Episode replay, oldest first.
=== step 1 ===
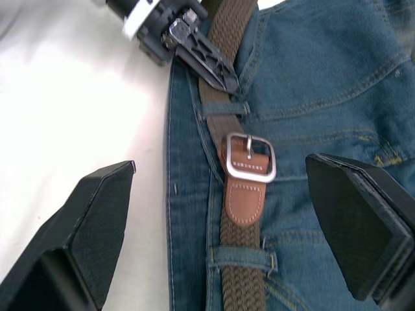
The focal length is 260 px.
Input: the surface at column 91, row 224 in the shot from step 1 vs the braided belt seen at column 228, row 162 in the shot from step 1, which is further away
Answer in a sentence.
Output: The braided belt seen at column 228, row 162 in the shot from step 1 is the farther one.
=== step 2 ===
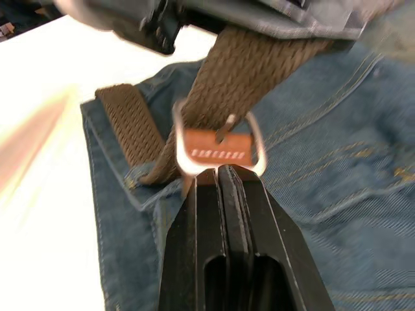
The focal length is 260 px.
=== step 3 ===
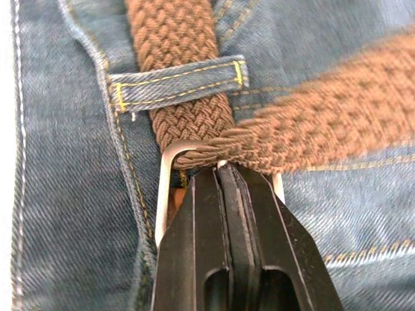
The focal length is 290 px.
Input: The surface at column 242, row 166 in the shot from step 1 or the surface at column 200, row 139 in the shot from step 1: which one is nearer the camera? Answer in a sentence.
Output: The surface at column 242, row 166 in the shot from step 1 is in front.
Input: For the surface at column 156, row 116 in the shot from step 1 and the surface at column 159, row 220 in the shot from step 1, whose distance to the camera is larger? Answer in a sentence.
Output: It would be the surface at column 156, row 116 in the shot from step 1.
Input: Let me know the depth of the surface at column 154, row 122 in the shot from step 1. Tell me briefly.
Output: About 20.4 cm from the camera.
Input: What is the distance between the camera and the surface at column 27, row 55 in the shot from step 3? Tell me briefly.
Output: Depth: 11.8 cm.
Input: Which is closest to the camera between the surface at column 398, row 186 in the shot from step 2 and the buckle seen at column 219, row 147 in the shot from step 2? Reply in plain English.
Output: Closer: the buckle seen at column 219, row 147 in the shot from step 2
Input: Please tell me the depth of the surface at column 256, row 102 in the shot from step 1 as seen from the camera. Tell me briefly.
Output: Somewhere near 21.3 cm.
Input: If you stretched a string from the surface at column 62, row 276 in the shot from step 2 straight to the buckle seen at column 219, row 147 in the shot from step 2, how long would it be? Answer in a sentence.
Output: It comes to 16.0 cm.
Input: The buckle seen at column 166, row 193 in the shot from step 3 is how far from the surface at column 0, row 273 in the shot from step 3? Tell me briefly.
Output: Approximately 6.5 cm.
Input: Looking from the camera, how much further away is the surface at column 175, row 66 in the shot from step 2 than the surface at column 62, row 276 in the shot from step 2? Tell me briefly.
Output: Roughly 10.8 cm farther from the camera.
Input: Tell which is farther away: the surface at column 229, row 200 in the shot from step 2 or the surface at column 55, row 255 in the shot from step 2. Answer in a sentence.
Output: The surface at column 55, row 255 in the shot from step 2, it's more distant.
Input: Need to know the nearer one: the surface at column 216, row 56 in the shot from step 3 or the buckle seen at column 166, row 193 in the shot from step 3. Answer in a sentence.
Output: It's the buckle seen at column 166, row 193 in the shot from step 3.
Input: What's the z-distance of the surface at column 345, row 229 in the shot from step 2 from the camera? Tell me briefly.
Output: Depth: 15.2 cm.
